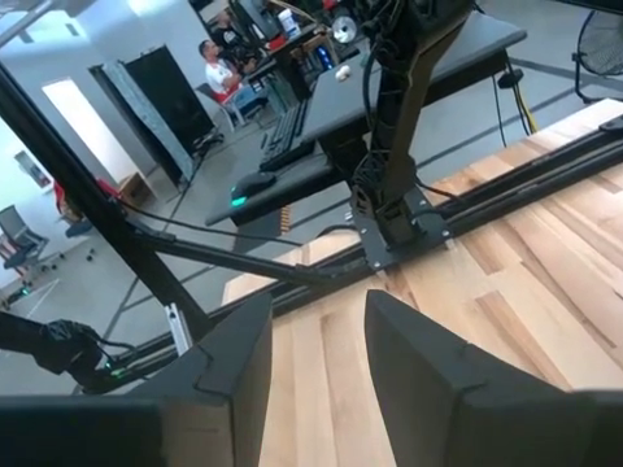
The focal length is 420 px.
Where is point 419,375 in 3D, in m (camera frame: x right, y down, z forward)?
(0.019, 0.025, 0.076)

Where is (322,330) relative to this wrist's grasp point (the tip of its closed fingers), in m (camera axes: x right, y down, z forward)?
(0.012, 0.120, 0.497)

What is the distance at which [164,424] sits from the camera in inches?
1.33

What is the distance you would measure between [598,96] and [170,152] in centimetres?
458.6

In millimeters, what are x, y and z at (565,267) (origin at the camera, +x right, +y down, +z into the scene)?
(288, 39, 497)

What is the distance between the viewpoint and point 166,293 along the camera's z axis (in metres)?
0.647

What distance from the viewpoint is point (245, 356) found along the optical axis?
0.224 feet

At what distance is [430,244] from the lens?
0.619 metres

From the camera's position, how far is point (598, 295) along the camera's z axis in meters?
0.450

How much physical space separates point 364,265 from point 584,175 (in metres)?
0.326

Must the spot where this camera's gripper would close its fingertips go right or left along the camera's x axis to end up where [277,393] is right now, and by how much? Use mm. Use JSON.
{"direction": "left", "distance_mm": 48}

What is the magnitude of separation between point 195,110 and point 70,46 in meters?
1.660

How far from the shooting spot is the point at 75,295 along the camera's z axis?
159.37 inches

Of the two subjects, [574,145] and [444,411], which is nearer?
[444,411]

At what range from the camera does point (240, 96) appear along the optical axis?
15.710 ft

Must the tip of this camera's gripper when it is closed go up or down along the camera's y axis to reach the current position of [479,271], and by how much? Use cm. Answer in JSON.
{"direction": "down", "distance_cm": 3.0}

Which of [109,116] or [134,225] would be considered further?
[109,116]

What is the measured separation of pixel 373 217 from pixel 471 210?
14.9 centimetres

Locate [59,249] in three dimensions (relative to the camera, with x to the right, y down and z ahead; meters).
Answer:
(-3.156, 0.203, 5.026)

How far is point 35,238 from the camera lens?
4888 mm

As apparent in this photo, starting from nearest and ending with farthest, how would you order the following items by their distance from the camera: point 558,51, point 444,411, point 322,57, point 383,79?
point 444,411 → point 383,79 → point 558,51 → point 322,57

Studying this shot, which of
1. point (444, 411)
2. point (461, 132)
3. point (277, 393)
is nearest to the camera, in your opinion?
point (444, 411)

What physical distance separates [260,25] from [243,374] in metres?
3.969

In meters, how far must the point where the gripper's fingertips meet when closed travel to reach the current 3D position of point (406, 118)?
0.398

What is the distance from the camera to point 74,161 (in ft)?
1.804

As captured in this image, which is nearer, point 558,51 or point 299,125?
point 299,125

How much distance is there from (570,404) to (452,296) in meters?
0.523
